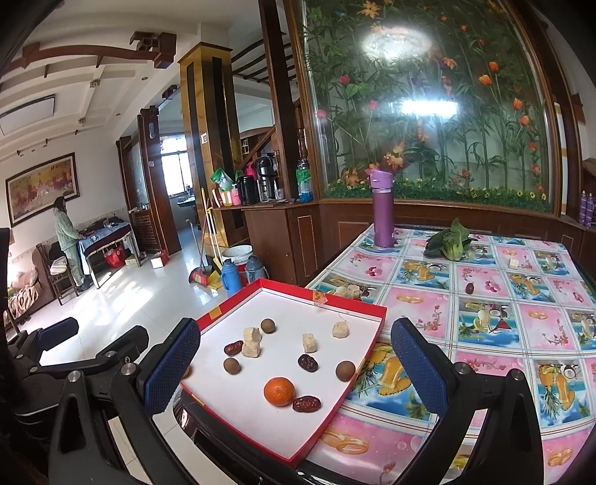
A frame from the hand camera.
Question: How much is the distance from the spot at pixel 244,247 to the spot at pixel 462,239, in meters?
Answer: 1.805 meters

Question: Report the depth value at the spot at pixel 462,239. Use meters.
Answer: 0.472 meters

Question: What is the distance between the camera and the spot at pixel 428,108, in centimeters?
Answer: 102.8 centimeters

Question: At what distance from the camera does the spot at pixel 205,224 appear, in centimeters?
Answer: 218.2 centimeters

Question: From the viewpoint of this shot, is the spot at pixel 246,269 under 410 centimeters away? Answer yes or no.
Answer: yes

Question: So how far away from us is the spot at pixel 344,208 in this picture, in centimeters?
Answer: 151.4 centimeters

